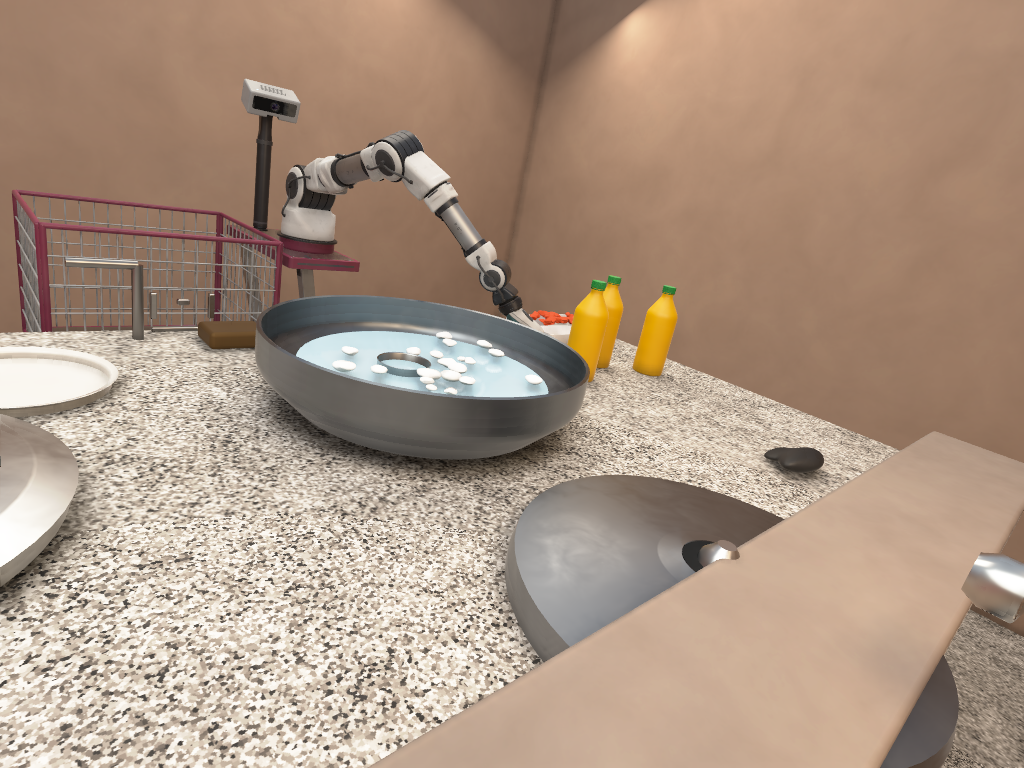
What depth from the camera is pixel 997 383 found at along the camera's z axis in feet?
6.859

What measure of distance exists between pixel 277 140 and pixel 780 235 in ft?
7.544

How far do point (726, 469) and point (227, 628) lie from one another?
0.958m

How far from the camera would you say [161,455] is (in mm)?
850

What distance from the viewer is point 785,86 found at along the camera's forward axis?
252.2 cm

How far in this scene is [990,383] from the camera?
2.105m

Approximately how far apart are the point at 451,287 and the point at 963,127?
8.314ft

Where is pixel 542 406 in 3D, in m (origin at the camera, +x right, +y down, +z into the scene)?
(0.050, 0.037, 0.957)

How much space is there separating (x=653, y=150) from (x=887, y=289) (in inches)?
52.02

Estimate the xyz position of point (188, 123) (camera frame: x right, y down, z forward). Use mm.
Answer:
(-1333, -1073, 2411)

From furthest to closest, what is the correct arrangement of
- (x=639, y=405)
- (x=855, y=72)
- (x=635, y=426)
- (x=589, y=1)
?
(x=589, y=1)
(x=855, y=72)
(x=639, y=405)
(x=635, y=426)

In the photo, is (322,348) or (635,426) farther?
(635,426)

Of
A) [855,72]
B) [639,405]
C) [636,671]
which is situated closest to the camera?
[636,671]

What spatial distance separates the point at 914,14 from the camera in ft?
7.134

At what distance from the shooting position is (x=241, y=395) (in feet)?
3.590

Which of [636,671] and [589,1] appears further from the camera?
[589,1]

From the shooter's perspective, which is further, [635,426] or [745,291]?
[745,291]

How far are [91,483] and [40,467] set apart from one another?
84mm

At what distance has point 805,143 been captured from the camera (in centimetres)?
248.4

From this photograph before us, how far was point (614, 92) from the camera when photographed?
3.153 meters

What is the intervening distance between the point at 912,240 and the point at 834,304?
0.354 metres

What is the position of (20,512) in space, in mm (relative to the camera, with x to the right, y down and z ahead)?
(-507, 133, 604)

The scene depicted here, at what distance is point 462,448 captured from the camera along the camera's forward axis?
937 millimetres
